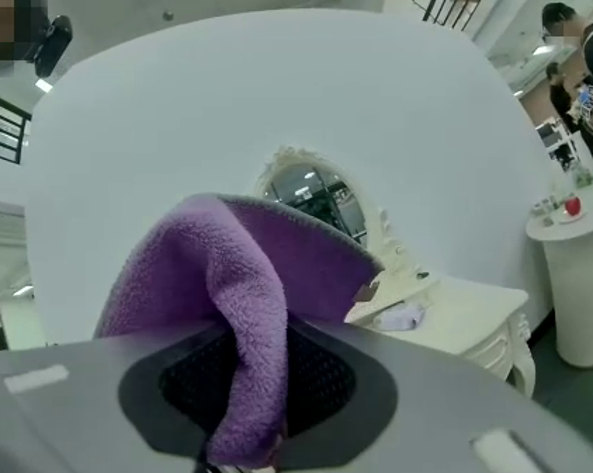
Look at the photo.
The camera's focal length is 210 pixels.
How far from the camera would you say the cloth located at <225, 277> is (m)? Leave out the unit. -> 0.087
What depth does the camera see point <89, 104> at (m)? Leave out the unit. -> 0.996
Depth to point <315, 34>, please. I need it in m. Leave out the unit. -> 0.995
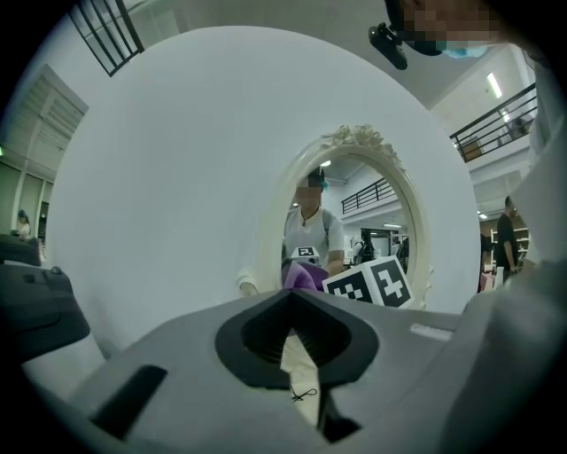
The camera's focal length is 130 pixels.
How far from the camera would you say point <329, 308> is (m)? Leave out the unit. -> 0.073
What depth does the camera see point <361, 112> at (m)? Leave out the unit. -> 0.373
Depth to point <186, 177>, please. I need it in m. Leave out the unit. -> 0.260
